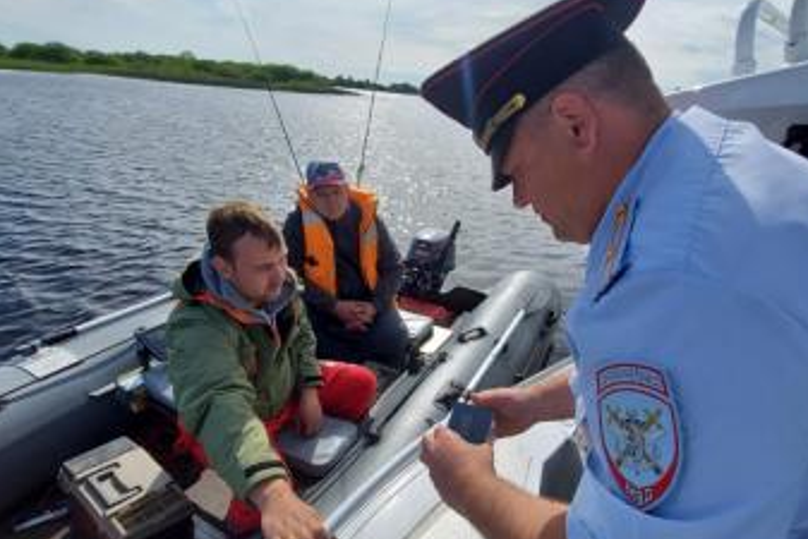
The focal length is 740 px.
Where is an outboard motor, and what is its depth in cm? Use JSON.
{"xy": [427, 262], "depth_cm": 385.7}
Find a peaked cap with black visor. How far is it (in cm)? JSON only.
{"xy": [533, 63], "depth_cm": 84.3}
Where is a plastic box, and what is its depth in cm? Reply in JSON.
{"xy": [130, 518], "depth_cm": 153.2}
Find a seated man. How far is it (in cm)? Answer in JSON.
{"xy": [252, 374], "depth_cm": 183.9}
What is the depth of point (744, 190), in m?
0.696
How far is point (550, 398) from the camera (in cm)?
128.6
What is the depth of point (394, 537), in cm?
125.6
